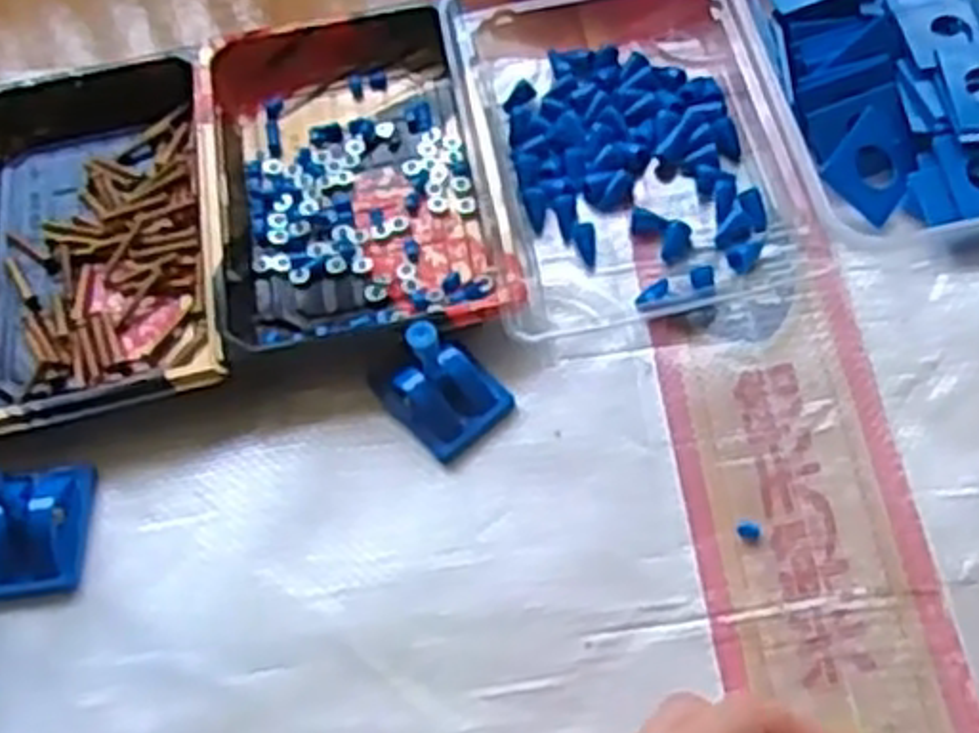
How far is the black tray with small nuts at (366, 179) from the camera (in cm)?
48.3
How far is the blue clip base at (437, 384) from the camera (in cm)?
42.2
